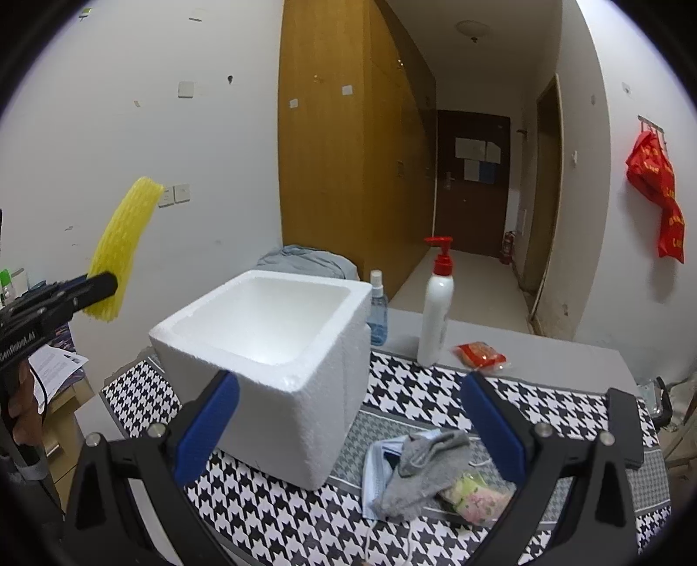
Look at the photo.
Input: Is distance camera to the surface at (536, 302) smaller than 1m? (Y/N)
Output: N
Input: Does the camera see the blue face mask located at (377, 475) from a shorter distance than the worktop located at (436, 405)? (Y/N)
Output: Y
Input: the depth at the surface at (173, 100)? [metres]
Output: Estimated at 0.758m.
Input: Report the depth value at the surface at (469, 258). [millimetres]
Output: Approximately 3367mm.
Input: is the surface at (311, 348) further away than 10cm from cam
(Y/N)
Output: Y
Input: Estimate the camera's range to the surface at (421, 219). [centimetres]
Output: Around 285.8cm.
